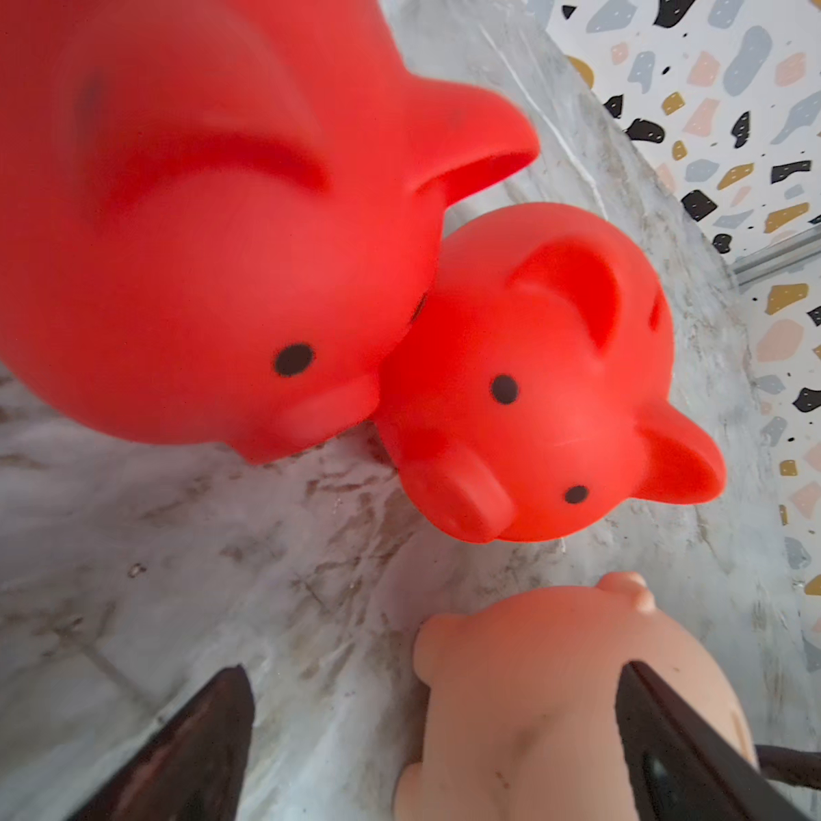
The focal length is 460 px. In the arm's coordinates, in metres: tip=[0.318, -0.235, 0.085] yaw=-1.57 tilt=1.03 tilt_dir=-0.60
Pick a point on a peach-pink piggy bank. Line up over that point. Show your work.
Peach-pink piggy bank: pixel (520, 668)
Going straight down, the gripper lands at: (281, 654)
Error right in the picture ~ 0.042 m
Error up in the picture ~ -0.002 m
Picture right, in the arm's axes = (cos(yaw), sin(yaw)) = (cos(-1.57), sin(-1.57)) = (0.001, -1.000)
Picture up, in the arm's axes = (-sin(yaw), cos(yaw)) = (1.000, 0.001)
Move = error right * picture right + error up * picture up = 0.042 * (0.001, -1.000) + (-0.002) * (1.000, 0.001) = (-0.002, -0.042) m
New position = tip + move = (0.318, -0.235) + (-0.002, -0.042) = (0.316, -0.277) m
Length of the move = sqrt((-0.002)**2 + (-0.042)**2) = 0.042 m
Already lined up (within 0.02 m)? 0.042 >= 0.02, so no
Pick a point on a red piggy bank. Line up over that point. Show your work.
Red piggy bank: pixel (173, 180)
Going straight down, the gripper lands at: (281, 654)
Error right in the picture ~ -0.065 m
Error up in the picture ~ 0.063 m
Picture right, in the arm's axes = (cos(yaw), sin(yaw)) = (cos(-1.57), sin(-1.57)) = (0.001, -1.000)
Picture up, in the arm's axes = (-sin(yaw), cos(yaw)) = (1.000, 0.001)
Move = error right * picture right + error up * picture up = -0.065 * (0.001, -1.000) + 0.063 * (1.000, 0.001) = (0.063, 0.065) m
New position = tip + move = (0.318, -0.235) + (0.063, 0.065) = (0.381, -0.170) m
Length of the move = sqrt(0.063**2 + 0.065**2) = 0.091 m
Already lined up (within 0.02 m)? 0.091 >= 0.02, so no
